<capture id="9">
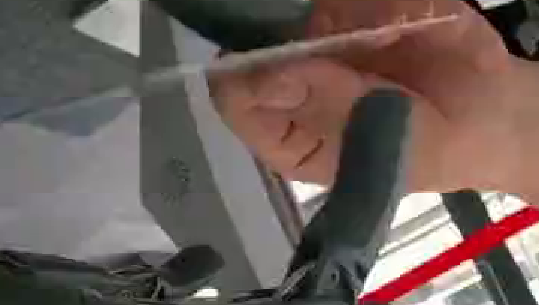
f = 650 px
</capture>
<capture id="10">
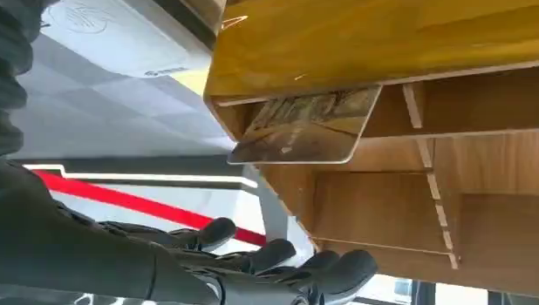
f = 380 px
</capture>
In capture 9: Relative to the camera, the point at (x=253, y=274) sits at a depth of 125 centimetres.
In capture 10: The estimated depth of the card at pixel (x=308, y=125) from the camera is 15 centimetres.
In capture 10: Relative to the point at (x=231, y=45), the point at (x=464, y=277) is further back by 4 centimetres.
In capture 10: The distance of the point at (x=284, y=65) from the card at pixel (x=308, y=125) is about 4 centimetres.
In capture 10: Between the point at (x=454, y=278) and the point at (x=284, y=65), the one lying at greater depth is the point at (x=454, y=278).
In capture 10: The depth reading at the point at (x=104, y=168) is 416 centimetres.
